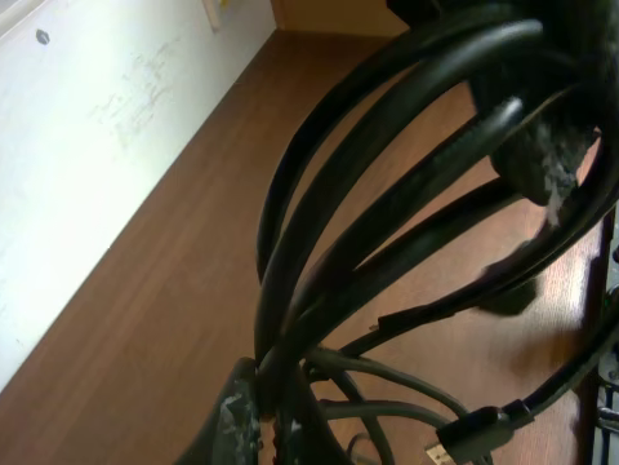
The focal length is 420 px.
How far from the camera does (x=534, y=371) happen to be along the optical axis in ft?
1.758

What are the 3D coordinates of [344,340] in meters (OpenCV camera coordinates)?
(0.048, 0.150, 0.589)

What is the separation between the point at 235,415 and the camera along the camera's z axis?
66 mm

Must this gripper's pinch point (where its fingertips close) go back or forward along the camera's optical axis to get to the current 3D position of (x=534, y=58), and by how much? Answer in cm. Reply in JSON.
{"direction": "back", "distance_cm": 2.0}

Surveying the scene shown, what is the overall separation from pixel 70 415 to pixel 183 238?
1.060 ft

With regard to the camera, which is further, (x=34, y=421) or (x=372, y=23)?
(x=372, y=23)

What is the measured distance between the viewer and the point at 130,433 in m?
0.552

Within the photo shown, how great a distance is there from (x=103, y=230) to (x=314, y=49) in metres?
0.643

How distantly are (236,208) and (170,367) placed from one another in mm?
296

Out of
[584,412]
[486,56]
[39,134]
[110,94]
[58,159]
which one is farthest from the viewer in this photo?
[110,94]

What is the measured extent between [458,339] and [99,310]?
0.556 metres

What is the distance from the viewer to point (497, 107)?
7.4cm

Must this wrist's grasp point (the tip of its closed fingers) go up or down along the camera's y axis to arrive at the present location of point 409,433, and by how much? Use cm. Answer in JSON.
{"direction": "down", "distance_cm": 20.8}

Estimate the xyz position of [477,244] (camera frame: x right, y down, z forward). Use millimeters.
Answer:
(250, 18, 648)

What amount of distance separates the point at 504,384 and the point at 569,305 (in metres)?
0.144

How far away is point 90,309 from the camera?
675 millimetres

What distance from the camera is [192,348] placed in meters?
0.612

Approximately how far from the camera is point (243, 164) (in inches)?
32.13

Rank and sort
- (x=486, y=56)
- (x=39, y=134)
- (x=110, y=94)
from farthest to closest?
(x=110, y=94) → (x=39, y=134) → (x=486, y=56)

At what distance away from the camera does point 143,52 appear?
0.706m

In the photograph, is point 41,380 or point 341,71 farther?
point 341,71

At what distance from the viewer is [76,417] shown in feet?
1.880

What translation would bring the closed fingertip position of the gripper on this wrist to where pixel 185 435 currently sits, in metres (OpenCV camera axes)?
(-0.157, 0.237, 0.447)

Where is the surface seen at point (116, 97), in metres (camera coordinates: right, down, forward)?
(-0.324, -0.227, 0.677)

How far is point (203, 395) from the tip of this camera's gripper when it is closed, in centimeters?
53.1

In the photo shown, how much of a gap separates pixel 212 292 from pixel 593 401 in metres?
0.519

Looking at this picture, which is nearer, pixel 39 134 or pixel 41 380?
pixel 39 134
